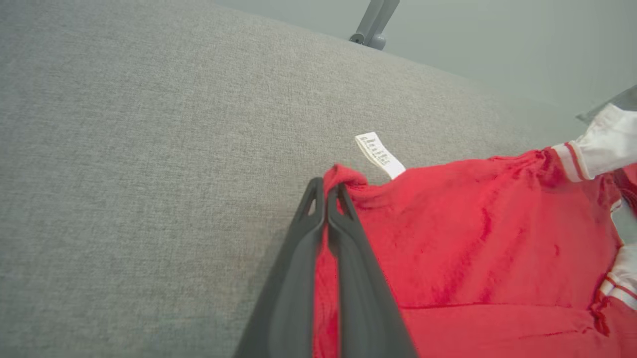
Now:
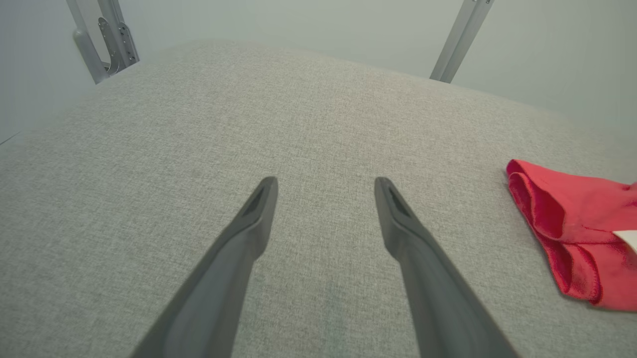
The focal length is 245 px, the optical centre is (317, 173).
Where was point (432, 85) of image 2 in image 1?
[369, 72]
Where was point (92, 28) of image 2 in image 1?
out of view
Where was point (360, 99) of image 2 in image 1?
[267, 128]
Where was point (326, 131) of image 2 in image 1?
[210, 230]
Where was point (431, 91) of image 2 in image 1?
[369, 87]
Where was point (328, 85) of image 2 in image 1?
[211, 98]
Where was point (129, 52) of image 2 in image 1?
out of view
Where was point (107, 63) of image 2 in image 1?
out of view
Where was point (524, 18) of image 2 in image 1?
out of view
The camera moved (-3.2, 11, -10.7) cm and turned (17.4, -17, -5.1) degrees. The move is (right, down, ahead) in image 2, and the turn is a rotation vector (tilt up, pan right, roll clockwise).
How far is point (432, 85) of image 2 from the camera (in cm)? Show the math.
Match in image 1: (369, 72)
Lens distortion: small
With the camera's turn undone = (369, 72) rotated by (-17.4, 17, 5.1) degrees = (452, 154)
Shift in y = 154 - 85 = 69 px
Pixels from centre = 154 - 173 = -19 px
Depth = (focal length * move down - pixels from centre * move ahead) / shift = (245 * 11 - (-19) * (-10.7)) / 69 = (2695 - 203.3) / 69 = 2491.7 / 69 = 36.1 cm
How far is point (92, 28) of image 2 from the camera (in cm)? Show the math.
Match in image 1: out of view, so can't triangulate
Depth by eye ~ 64.7 cm
